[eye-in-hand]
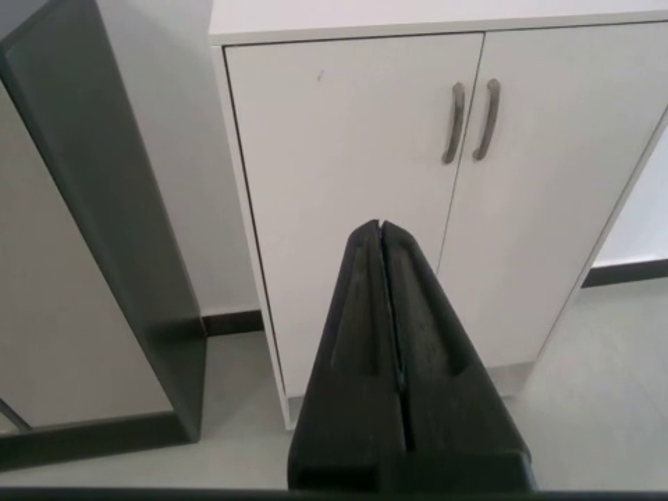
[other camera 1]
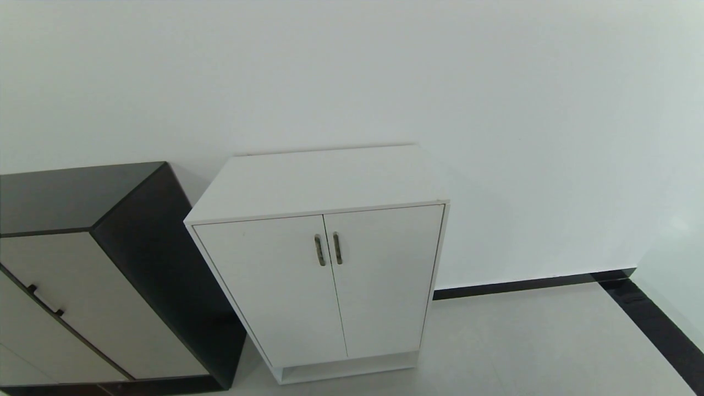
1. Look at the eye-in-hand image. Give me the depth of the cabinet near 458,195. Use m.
0.576 metres.
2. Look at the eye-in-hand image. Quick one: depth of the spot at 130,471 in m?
0.921 metres.
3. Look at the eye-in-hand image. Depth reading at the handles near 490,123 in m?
0.498 metres.
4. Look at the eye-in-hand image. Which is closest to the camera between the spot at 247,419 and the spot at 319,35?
The spot at 319,35.
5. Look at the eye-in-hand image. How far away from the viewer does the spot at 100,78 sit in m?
0.612 metres.
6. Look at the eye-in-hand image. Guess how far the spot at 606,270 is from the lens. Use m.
1.208 metres.
